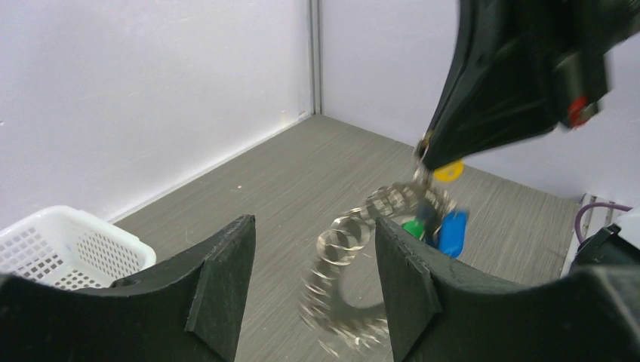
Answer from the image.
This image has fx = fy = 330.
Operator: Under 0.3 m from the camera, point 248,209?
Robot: nope
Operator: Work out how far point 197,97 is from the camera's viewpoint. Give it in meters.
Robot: It's roughly 0.722 m from the lens.
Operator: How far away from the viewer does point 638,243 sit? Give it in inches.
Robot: It's roughly 14.3 in from the lens.
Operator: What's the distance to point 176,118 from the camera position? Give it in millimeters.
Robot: I'd estimate 703 mm.
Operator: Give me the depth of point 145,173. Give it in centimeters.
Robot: I'd estimate 69.6 cm.
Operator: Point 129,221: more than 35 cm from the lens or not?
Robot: yep
